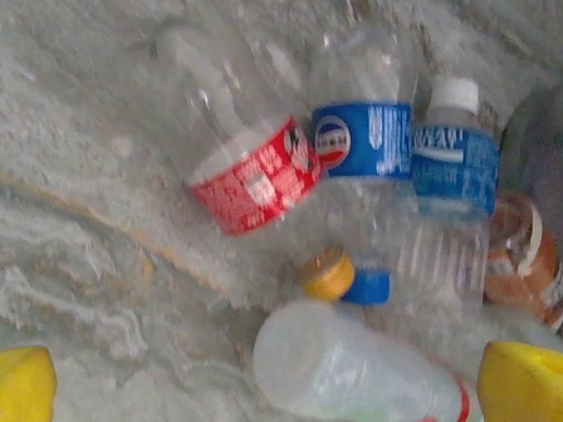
<question>What's the z-distance of the small orange cap at <327, 274> from the camera?</question>
<answer>25.6 centimeters.</answer>
<question>How far back from the lens is the red-label bottle at <251, 167>?</question>
<answer>21.5 centimeters.</answer>
<question>What's the z-distance of point <460, 155> from the camera?</question>
<answer>29.7 centimeters.</answer>
<question>For point <407, 83> and point <547, 167>, which is farther from the camera?</question>
<answer>Point <547, 167>.</answer>
<question>What's the depth to point <285, 129>?</question>
<answer>22.3 centimeters.</answer>
<question>Along the viewing direction, how far away is point <396, 187>?</question>
<answer>27.3 centimeters.</answer>
